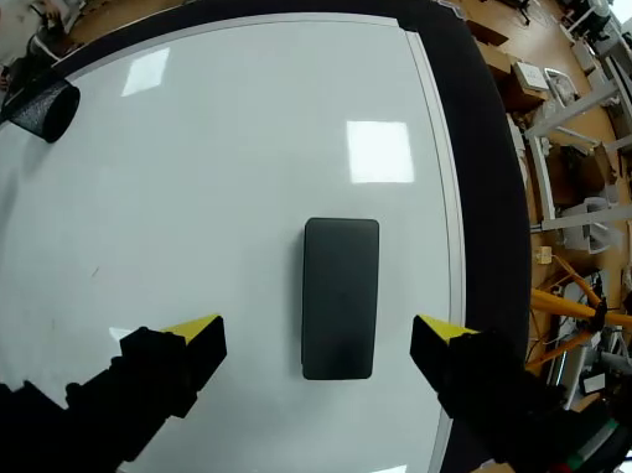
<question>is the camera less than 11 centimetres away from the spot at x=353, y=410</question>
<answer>no</answer>
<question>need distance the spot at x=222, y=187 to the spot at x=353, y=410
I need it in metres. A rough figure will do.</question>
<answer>0.22 metres</answer>
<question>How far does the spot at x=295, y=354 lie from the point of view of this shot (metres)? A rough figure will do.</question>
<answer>0.19 metres</answer>
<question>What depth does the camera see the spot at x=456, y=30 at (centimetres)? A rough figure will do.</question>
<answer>23 centimetres</answer>
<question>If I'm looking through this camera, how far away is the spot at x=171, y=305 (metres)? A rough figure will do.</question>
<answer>0.19 metres</answer>
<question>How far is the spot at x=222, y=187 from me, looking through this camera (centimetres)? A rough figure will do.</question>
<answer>20 centimetres</answer>
